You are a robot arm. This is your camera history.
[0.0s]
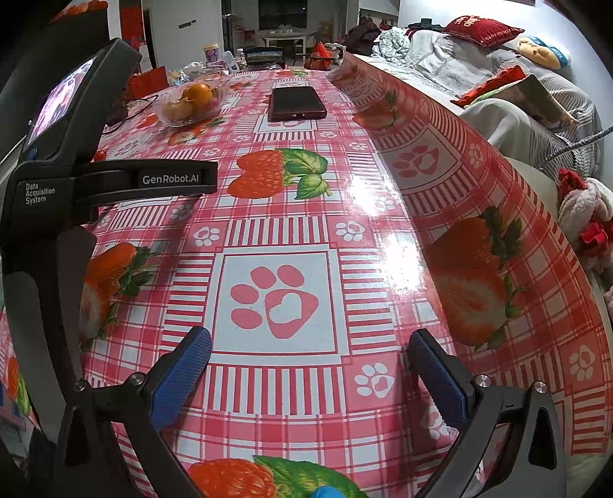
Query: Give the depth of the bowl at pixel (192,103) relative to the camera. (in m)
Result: 0.237
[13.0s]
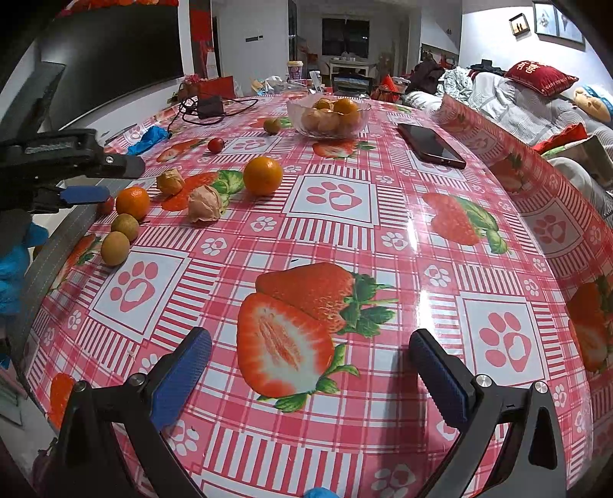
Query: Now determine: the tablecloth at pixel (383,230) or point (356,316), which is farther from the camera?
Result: tablecloth at pixel (383,230)
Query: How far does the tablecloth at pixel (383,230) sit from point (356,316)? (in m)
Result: 0.077
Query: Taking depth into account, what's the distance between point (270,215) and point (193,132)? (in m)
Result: 0.341
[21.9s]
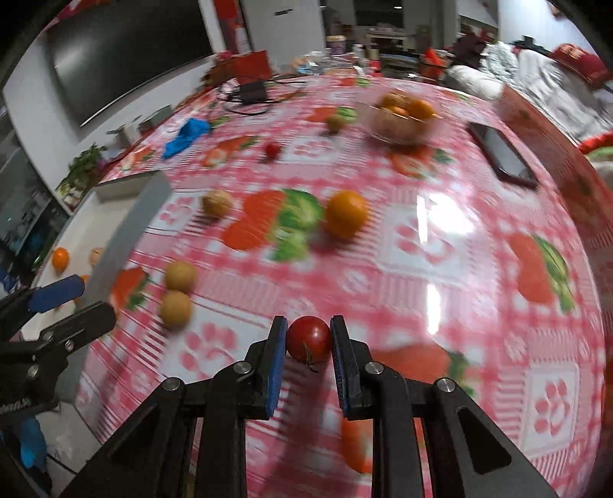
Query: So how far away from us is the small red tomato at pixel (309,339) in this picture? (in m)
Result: 0.106
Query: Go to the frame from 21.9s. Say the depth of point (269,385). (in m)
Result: 0.072
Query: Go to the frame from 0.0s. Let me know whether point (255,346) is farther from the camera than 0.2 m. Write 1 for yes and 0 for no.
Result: 0
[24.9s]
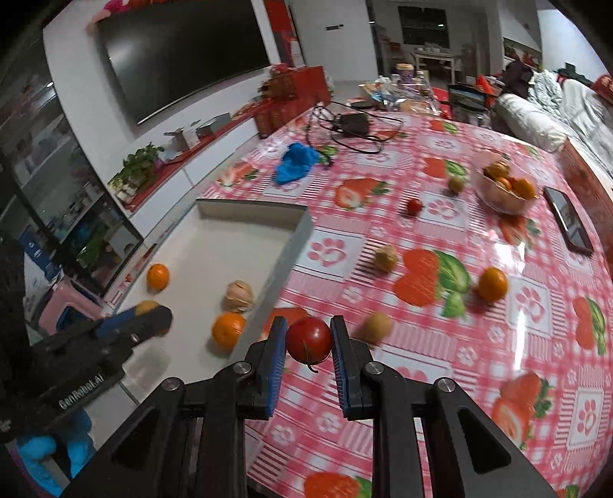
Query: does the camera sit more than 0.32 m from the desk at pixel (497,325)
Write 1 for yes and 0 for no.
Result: 0
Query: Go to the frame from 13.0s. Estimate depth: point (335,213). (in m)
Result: 0.180
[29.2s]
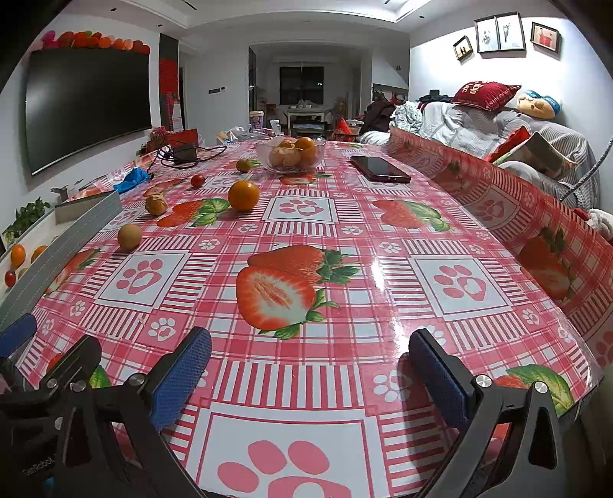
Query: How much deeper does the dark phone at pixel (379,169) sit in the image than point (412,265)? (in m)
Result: 0.212
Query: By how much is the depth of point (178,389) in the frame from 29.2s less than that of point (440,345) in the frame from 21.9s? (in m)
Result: 0.049
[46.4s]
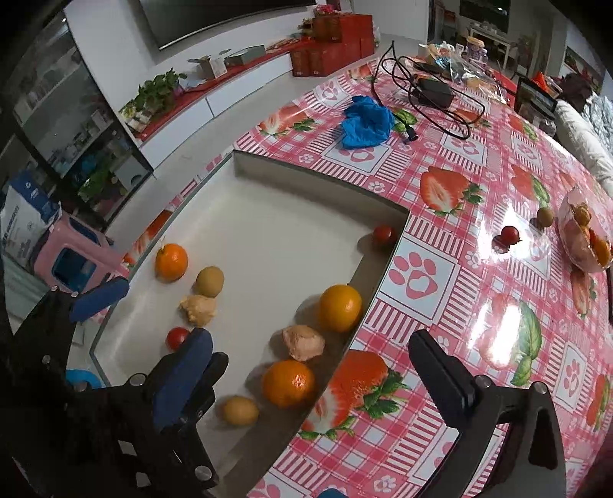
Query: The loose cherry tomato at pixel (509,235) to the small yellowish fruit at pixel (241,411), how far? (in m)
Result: 0.296
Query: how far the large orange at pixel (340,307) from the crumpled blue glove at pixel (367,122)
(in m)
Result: 0.269
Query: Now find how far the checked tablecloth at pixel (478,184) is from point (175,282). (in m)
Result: 0.371
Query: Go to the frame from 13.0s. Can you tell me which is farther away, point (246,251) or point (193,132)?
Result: point (193,132)
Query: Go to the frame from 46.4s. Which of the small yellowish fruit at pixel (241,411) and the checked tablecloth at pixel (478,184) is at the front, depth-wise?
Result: small yellowish fruit
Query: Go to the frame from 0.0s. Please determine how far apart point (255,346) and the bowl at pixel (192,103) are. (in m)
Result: 0.314
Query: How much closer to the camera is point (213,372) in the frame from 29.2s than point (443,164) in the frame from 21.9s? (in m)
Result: 0.121
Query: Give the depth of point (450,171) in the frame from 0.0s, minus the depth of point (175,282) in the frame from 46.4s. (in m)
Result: -0.062
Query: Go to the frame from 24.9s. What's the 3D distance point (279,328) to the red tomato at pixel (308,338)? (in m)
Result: 0.014
